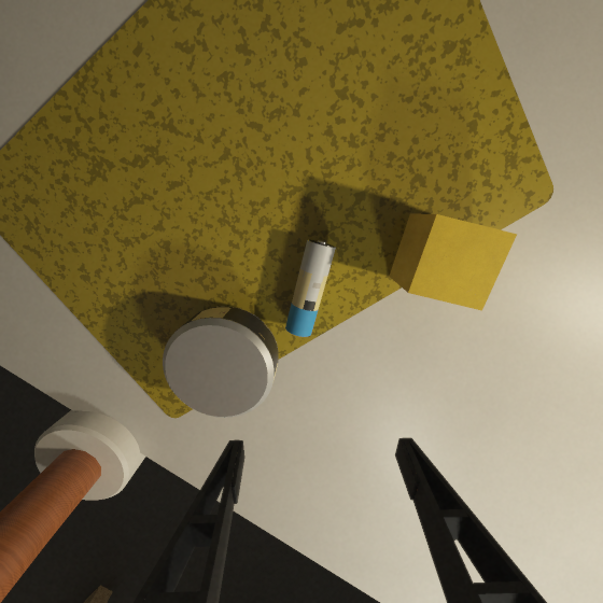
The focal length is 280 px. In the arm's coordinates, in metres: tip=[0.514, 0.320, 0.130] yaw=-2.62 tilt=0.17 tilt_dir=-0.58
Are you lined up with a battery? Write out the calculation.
Battery: at (309, 288)
Where the gripper would land: (317, 310)
Gap right in the image ≈ -0.007 m
Gap up in the image ≈ 0.024 m
Image right, in the arm's axes = (cos(yaw), sin(yaw)) = (cos(-2.62), sin(-2.62)) = (-0.867, -0.498)
Image up, in the arm's axes = (-sin(yaw), cos(yaw)) = (0.498, -0.867)
Move = gap right · image right + gap up · image up = -0.007 · (-0.867, -0.498) + 0.024 · (0.498, -0.867) = (0.018, -0.017) m
Target = tip + move = (0.514, 0.320) + (0.018, -0.017) = (0.532, 0.303) m
Distance to move = √(0.018² + (-0.017)²) = 0.025 m
Lined up (within 0.02 m)? 0.025 ≥ 0.02, so no
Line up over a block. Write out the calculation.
Block: at (450, 260)
Where the gripper would land: (317, 310)
Gap right in the image ≈ 0.076 m
Gap up in the image ≈ 0.050 m
Image right, in the arm's axes = (cos(yaw), sin(yaw)) = (cos(-2.62), sin(-2.62)) = (-0.867, -0.498)
Image up, in the arm's axes = (-sin(yaw), cos(yaw)) = (0.498, -0.867)
Move = gap right · image right + gap up · image up = 0.076 · (-0.867, -0.498) + 0.050 · (0.498, -0.867) = (-0.041, -0.081) m
Target = tip + move = (0.514, 0.320) + (-0.041, -0.081) = (0.473, 0.239) m
Distance to move = √((-0.041)² + (-0.081)²) = 0.091 m
Lined up before the move (within 0.02 m)? 0.091 ≥ 0.02, so no
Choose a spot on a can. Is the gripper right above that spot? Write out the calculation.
Can: at (222, 362)
Where the gripper would land: (317, 310)
Gap right in the image ≈ -0.069 m
Gap up in the image ≈ -0.030 m
Image right, in the arm's axes = (cos(yaw), sin(yaw)) = (cos(-2.62), sin(-2.62)) = (-0.867, -0.498)
Image up, in the arm's axes = (-sin(yaw), cos(yaw)) = (0.498, -0.867)
Move = gap right · image right + gap up · image up = -0.069 · (-0.867, -0.498) + (-0.030) · (0.498, -0.867) = (0.045, 0.060) m
Target = tip + move = (0.514, 0.320) + (0.045, 0.060) = (0.559, 0.380) m
Distance to move = √(0.045² + 0.060²) = 0.075 m
Lined up (within 0.02 m)? 0.075 ≥ 0.02, so no
